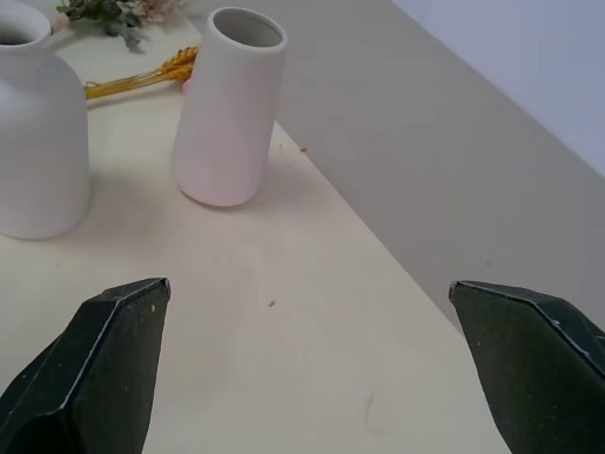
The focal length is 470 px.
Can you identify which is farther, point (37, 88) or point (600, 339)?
point (37, 88)

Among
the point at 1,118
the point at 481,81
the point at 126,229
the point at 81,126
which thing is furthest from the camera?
the point at 481,81

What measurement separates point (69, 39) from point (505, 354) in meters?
0.530

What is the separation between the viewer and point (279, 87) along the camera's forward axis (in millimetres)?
336

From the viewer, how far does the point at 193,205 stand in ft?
1.281

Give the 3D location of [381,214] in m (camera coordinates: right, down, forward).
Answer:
(0.078, -0.012, 0.469)

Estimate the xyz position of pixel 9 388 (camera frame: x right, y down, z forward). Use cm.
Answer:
(-3.9, 2.2, 5.8)

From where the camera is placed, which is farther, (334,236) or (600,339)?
(334,236)

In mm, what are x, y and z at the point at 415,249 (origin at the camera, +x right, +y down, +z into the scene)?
(108, 22, 454)

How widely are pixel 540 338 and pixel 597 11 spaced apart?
661 mm

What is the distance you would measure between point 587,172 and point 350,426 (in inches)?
22.19

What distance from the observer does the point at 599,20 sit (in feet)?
1.924

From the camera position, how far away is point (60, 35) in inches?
18.70

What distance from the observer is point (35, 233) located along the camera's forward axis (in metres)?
0.310

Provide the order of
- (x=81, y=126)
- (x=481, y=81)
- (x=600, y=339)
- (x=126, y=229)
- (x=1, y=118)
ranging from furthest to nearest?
(x=481, y=81) → (x=126, y=229) → (x=81, y=126) → (x=1, y=118) → (x=600, y=339)

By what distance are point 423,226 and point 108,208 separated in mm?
302

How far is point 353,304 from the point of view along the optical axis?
0.384 meters

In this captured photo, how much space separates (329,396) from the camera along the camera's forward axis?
1.051 feet

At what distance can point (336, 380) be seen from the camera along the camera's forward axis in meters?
0.331

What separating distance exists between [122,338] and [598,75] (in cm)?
69.3

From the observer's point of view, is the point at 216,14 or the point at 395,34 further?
the point at 395,34

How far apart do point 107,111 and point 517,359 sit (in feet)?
1.412

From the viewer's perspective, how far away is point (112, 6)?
499mm
